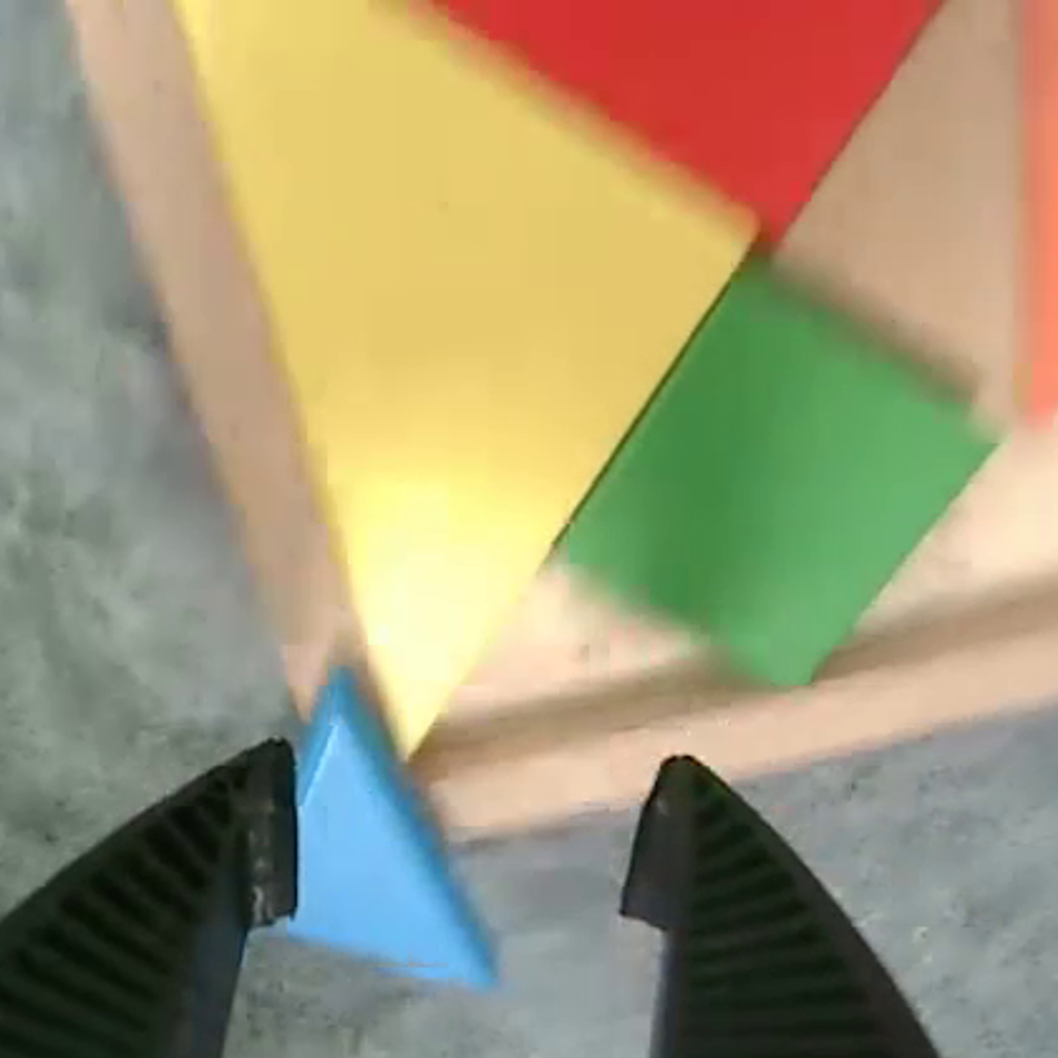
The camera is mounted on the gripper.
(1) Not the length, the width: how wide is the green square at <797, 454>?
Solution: 34 millimetres
